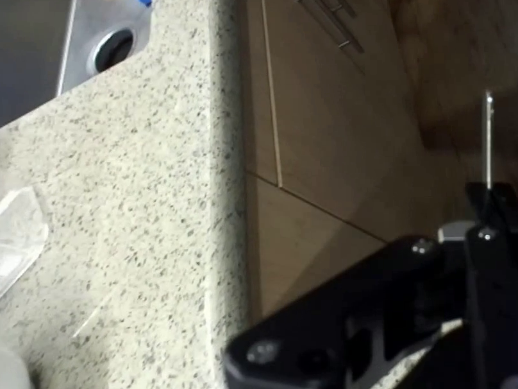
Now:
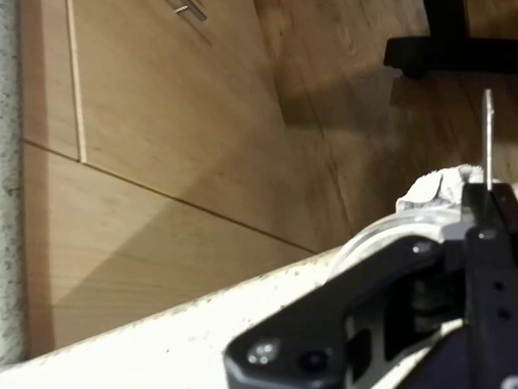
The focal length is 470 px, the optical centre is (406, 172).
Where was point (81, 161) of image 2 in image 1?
[279, 186]
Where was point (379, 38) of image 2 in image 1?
[517, 60]
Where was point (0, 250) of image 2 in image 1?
[235, 265]
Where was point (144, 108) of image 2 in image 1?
[320, 136]
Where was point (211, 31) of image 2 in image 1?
[365, 63]
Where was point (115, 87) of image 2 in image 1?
[299, 119]
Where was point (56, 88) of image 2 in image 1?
[261, 121]
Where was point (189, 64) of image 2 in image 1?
[350, 94]
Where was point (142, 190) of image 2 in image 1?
[321, 213]
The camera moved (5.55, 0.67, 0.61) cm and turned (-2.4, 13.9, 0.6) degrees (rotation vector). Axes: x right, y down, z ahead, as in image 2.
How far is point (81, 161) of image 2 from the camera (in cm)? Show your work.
In image 1: (279, 186)
Lens distortion: small
Corrected for the turn = (279, 186) rotated by (2.4, -13.9, -0.6) degrees = (145, 169)
Parallax in x = 145 − 81 = 64 px
Pixels from centre = 145 − 406 = -261 px
Depth = (focal length × move right − pixels from centre × move ahead) ÷ parallax = (470 × 5.55 − (-261) × 0.61) ÷ 64 = (2608.5 − (-159.21)) ÷ 64 = 2767.71 ÷ 64 = 43.2 cm
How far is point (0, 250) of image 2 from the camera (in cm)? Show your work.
In image 1: (235, 265)
Lens distortion: small
Corrected for the turn = (235, 265) rotated by (2.4, -13.9, -0.6) degrees = (93, 258)
Parallax in x = 93 − 0 = 93 px
Pixels from centre = 93 − 406 = -313 px
Depth = (focal length × move right − pixels from centre × move ahead) ÷ parallax = (470 × 5.55 − (-313) × 0.61) ÷ 93 = (2608.5 − (-190.93)) ÷ 93 = 2799.43 ÷ 93 = 30.1 cm
